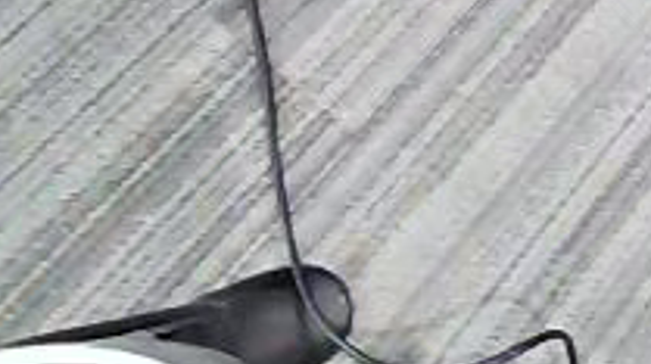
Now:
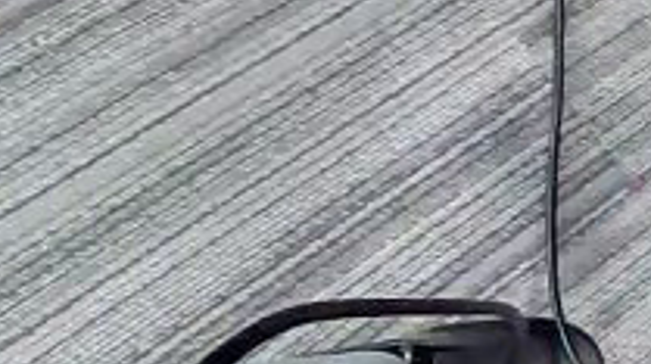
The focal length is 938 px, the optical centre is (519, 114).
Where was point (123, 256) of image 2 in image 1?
out of view
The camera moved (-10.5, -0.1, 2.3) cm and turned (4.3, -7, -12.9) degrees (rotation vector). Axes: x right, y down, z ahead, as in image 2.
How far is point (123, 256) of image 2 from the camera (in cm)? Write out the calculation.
In image 1: out of view, so can't triangulate
Depth: about 52.6 cm
